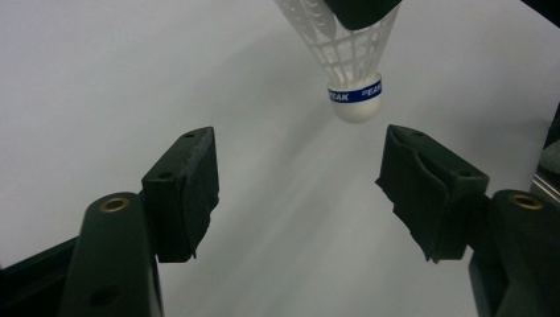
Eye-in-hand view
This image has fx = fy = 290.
Question: In terms of distance from the camera, does the shuttlecock at pixel [350, 73] exceed the point at [464, 68]? Return a boolean.
Answer: False

Question: Of the point at [36, 285] and the point at [460, 281], which sits deeper in the scene?
Answer: point at [460, 281]

Question: Figure out the depth difference between the point at [221, 70] and the closer point at [421, 230]
Use m. Just the number.
Answer: 0.132

